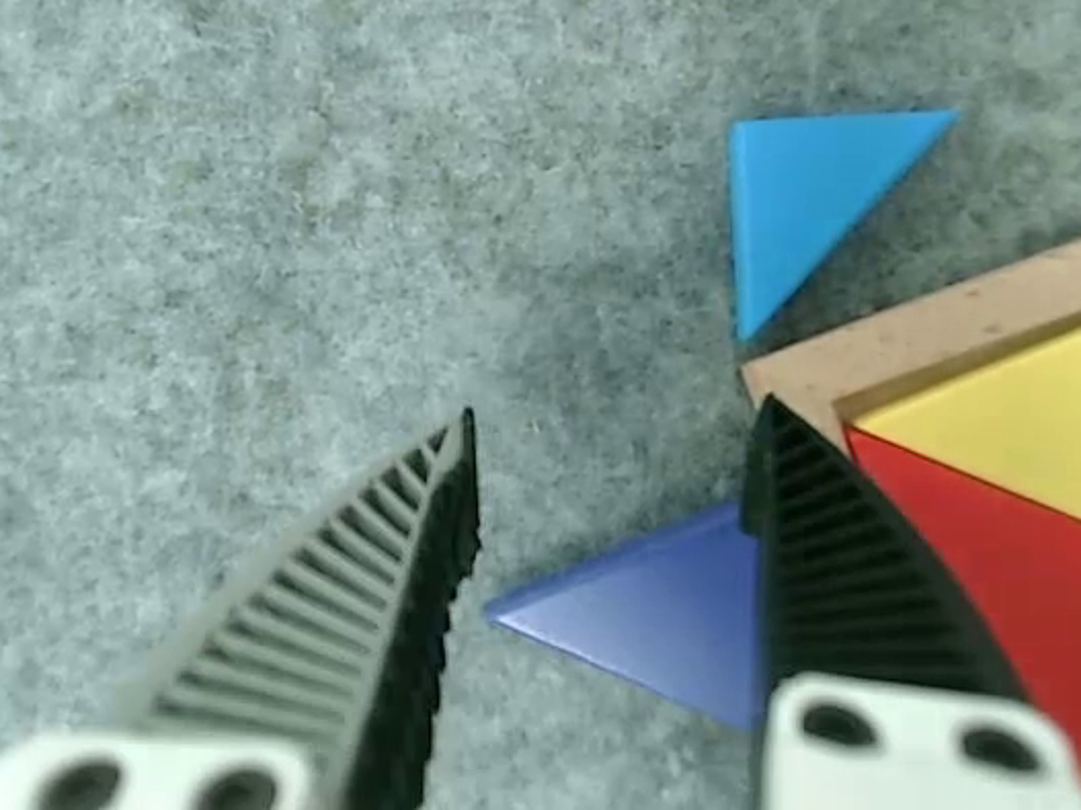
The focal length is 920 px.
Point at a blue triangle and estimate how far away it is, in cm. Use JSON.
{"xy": [809, 193], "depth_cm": 14.3}
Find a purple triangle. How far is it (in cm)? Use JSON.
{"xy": [649, 616], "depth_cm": 14.5}
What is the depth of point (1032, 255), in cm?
15.3
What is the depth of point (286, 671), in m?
0.086
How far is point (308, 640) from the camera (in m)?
0.089
